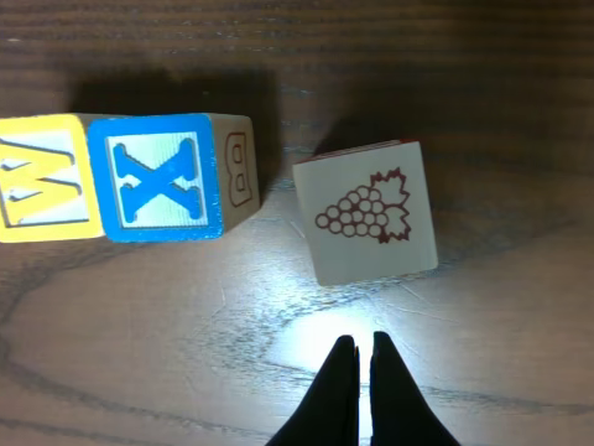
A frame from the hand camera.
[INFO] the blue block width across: 2.9 cm
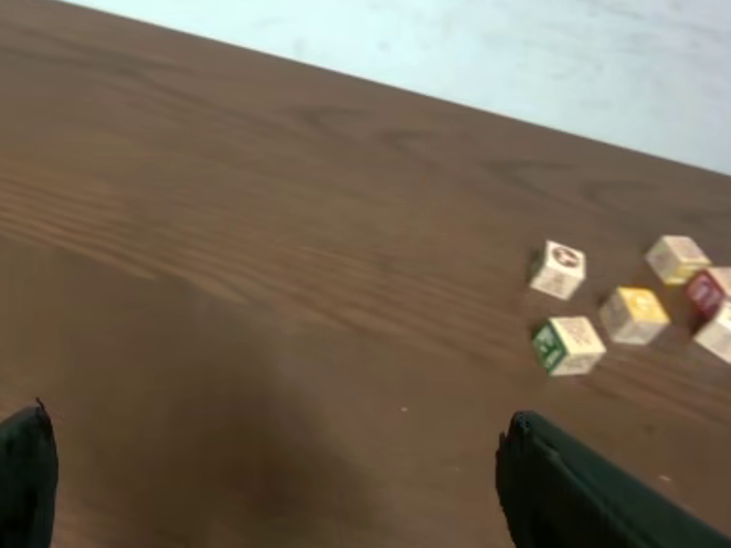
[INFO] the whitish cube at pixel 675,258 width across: 3.9 cm
